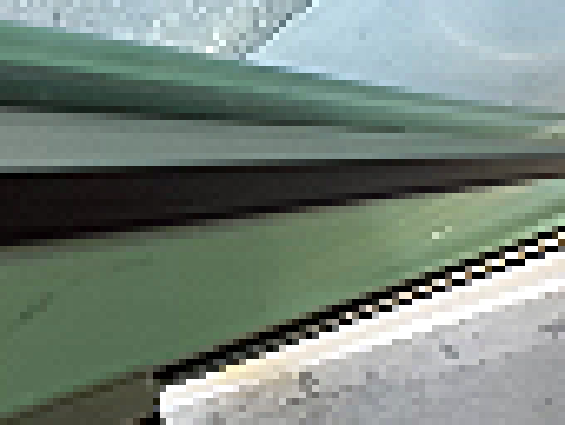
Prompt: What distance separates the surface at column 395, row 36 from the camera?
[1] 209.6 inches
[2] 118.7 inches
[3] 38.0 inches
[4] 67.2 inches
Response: 3

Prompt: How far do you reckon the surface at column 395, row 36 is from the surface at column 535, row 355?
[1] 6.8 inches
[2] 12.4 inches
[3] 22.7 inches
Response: 3

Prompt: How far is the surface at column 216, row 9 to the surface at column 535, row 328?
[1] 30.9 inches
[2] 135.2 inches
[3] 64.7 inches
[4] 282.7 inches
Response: 1

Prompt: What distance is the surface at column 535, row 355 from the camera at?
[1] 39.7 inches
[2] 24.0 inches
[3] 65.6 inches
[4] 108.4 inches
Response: 1

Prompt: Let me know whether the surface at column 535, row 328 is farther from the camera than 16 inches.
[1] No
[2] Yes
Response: 2

